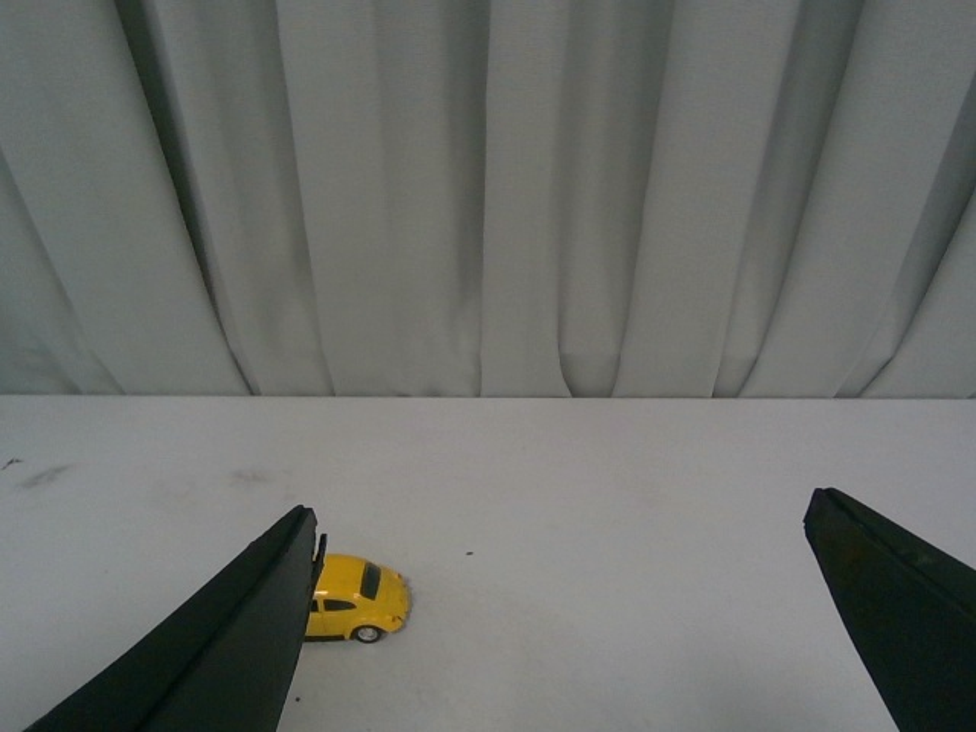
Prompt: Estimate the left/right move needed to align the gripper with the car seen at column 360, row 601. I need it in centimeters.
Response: 8.2 cm left.

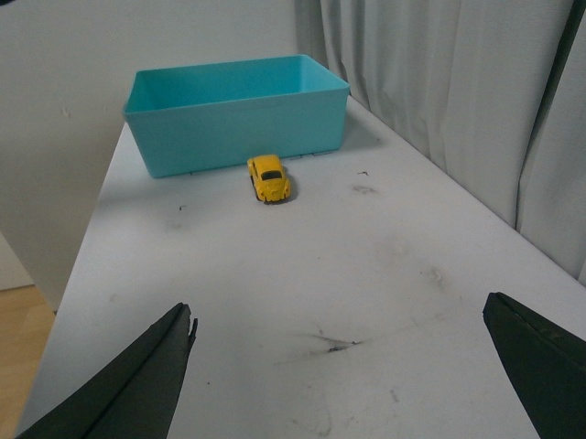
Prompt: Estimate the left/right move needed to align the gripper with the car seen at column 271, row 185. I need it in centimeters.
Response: 3.8 cm left.

